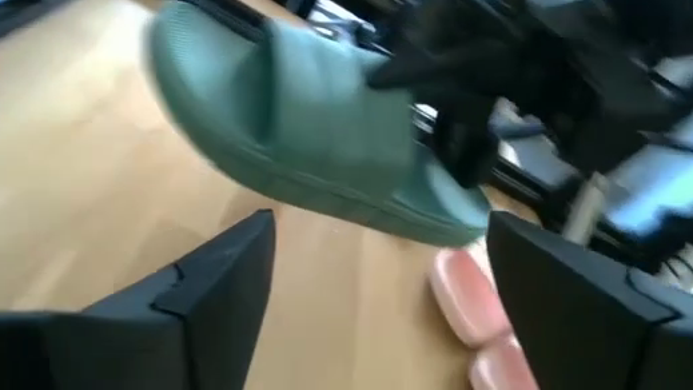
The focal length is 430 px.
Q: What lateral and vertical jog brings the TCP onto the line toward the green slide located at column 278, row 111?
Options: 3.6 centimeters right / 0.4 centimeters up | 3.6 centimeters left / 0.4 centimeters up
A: 3.6 centimeters left / 0.4 centimeters up
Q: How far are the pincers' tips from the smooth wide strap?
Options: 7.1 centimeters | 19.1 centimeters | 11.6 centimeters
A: 11.6 centimeters
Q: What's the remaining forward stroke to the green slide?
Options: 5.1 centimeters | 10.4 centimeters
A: 10.4 centimeters
